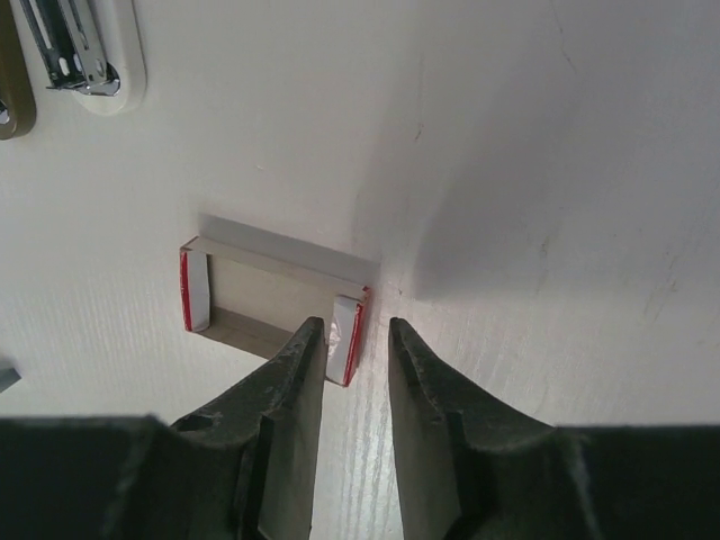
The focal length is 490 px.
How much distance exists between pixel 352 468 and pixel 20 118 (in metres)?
0.187

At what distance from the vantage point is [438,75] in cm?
12.4

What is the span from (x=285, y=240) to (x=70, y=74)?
8.0cm

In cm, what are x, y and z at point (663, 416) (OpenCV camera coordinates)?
(9.3, 4.5, 14.7)

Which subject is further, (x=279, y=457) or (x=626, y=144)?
(x=626, y=144)

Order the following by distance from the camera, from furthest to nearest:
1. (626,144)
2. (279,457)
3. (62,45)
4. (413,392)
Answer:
(62,45) → (626,144) → (413,392) → (279,457)

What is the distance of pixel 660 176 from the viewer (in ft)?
0.386

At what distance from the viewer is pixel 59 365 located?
24.8 cm

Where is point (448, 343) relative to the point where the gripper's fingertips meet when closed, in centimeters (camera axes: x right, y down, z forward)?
(3.1, 0.7, 1.2)

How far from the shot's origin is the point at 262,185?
0.157 meters

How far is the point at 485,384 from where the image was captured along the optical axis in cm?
16.4

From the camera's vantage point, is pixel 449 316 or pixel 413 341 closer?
pixel 413 341

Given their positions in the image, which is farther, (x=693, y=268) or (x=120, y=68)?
(x=120, y=68)

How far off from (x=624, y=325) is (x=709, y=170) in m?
0.047

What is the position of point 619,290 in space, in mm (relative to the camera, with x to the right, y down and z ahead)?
(72, 6, 134)

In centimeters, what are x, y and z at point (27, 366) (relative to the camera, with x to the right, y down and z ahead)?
(-18.0, 5.2, 25.9)

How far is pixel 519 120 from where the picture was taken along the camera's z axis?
0.123 meters

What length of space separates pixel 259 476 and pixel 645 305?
0.123 m

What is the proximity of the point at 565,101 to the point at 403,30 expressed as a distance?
44 millimetres

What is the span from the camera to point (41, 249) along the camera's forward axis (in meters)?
0.210

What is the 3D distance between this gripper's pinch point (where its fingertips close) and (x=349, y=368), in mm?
25

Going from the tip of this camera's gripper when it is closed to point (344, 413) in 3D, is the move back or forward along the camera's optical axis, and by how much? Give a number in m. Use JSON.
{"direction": "forward", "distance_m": 0.044}

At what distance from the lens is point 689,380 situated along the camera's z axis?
13.9 cm

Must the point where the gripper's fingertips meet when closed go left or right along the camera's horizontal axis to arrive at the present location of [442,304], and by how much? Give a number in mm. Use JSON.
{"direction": "right", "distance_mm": 28}

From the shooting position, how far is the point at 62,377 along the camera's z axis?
25.3cm

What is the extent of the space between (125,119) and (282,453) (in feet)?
0.464

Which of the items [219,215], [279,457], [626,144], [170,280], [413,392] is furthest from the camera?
[170,280]
